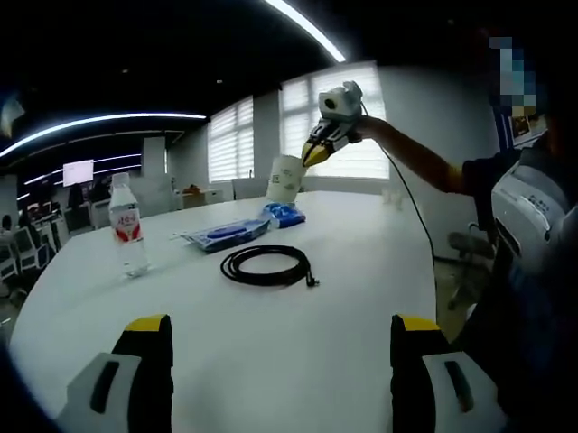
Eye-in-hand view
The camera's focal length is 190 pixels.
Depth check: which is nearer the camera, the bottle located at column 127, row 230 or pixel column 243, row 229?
The bottle located at column 127, row 230
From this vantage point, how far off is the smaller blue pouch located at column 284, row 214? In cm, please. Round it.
57 cm
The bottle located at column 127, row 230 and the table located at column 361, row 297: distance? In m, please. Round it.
0.35 m
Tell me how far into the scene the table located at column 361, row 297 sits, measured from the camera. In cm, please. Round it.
21 cm
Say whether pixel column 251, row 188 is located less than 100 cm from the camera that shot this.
No
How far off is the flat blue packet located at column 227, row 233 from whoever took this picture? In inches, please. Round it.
17 in
